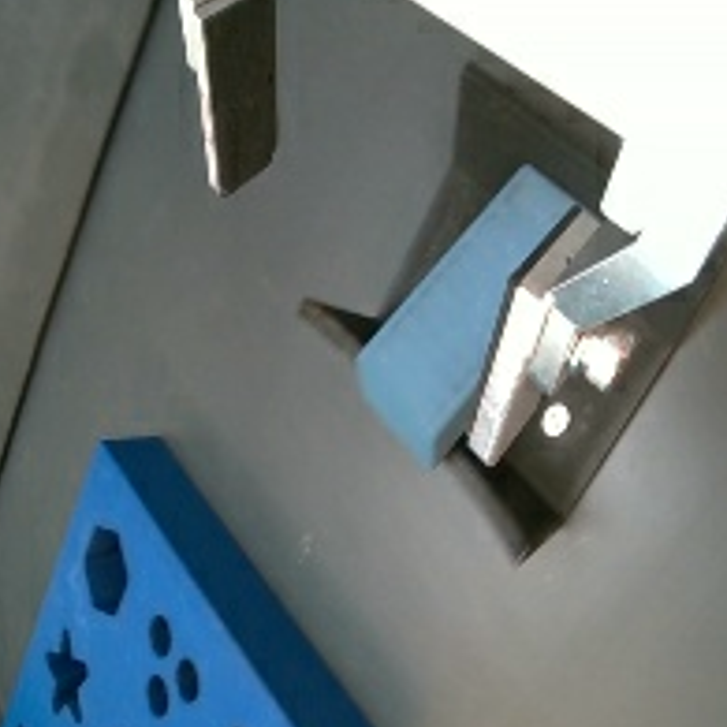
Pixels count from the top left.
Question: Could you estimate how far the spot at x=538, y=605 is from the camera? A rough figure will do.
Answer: 27 centimeters

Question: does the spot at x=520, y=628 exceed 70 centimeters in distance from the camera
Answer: no

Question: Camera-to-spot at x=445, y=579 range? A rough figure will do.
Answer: 30 centimeters

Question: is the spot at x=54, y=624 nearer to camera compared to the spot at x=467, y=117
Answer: no

